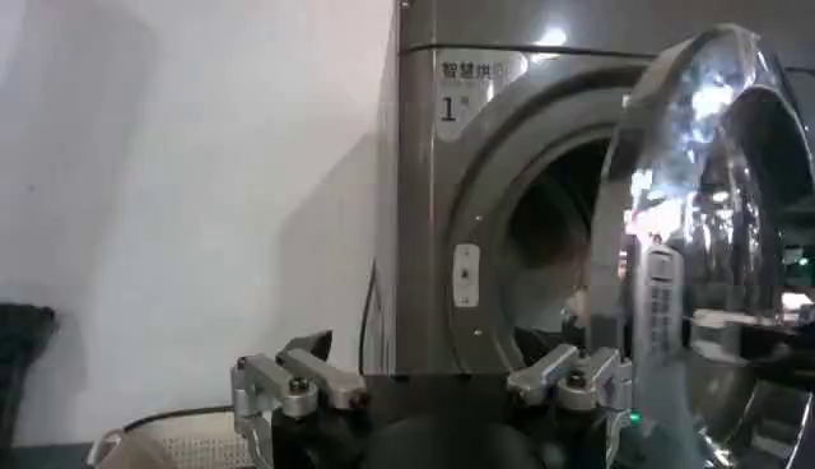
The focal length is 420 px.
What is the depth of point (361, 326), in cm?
126.7
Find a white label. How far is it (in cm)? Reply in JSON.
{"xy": [467, 252], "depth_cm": 57.1}
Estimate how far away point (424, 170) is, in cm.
55.8
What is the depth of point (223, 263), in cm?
124.7
